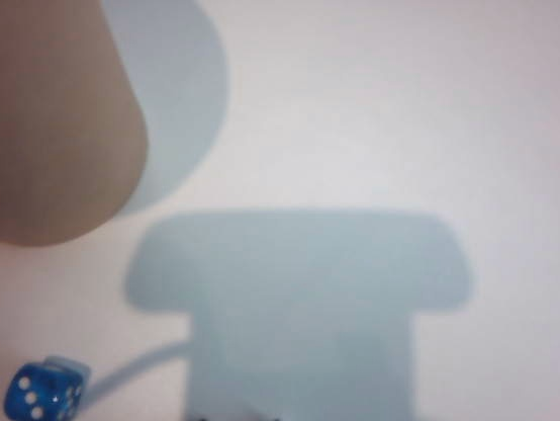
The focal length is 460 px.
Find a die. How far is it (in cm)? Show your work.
Location: (44, 392)
Edge pixels: (10, 384), (76, 406)
Span in the image = sqrt((76 - 10)**2 + (406 - 384)**2) = 70 px
Physical span ~ 1.5 cm
Depth = focal length * physical span / span in the image = 460 * 1.5 / 70 = 9.9 cm
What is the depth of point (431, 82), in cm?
12.7
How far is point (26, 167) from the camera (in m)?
0.076
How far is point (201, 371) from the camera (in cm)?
11.1
